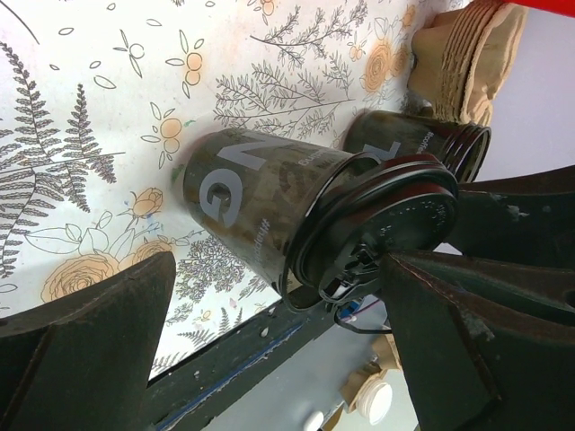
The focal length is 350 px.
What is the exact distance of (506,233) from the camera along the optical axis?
0.646 ft

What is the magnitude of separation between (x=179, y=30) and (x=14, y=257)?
0.131 m

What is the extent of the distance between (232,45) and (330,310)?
0.391 meters

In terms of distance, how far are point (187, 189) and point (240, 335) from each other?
205 millimetres

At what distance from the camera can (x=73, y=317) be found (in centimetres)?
7.9

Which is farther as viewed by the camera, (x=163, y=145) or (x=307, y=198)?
(x=163, y=145)

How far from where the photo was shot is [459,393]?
84mm

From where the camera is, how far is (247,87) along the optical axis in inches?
8.51

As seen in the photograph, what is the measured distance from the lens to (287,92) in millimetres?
245

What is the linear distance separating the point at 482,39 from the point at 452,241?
0.187m

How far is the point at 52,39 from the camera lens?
0.442ft

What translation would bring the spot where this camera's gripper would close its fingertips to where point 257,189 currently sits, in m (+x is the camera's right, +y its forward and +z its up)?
(-0.009, 0.010, 0.031)

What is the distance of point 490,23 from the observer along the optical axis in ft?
0.937

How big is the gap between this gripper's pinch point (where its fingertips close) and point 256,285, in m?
0.186

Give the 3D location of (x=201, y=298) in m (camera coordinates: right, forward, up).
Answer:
(-0.061, 0.275, -0.062)

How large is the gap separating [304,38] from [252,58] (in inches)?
1.87

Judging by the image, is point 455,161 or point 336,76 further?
point 336,76

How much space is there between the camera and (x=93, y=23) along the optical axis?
0.142 metres

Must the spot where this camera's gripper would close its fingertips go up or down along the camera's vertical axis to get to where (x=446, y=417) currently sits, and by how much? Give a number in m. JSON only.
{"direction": "down", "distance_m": 0.034}

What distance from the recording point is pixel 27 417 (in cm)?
6.8

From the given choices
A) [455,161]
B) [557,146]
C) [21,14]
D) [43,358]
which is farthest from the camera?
[557,146]

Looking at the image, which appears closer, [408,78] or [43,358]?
[43,358]

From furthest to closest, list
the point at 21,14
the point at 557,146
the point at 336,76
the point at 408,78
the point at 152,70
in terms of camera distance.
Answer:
the point at 557,146
the point at 408,78
the point at 336,76
the point at 152,70
the point at 21,14

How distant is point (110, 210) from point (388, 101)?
289mm

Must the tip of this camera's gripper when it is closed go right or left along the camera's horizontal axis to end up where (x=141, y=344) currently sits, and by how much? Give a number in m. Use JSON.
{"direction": "left", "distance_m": 0.044}

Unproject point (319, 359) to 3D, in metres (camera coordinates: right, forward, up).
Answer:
(0.064, 0.583, -0.234)

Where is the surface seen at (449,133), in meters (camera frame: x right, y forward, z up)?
(0.129, 0.268, 0.065)
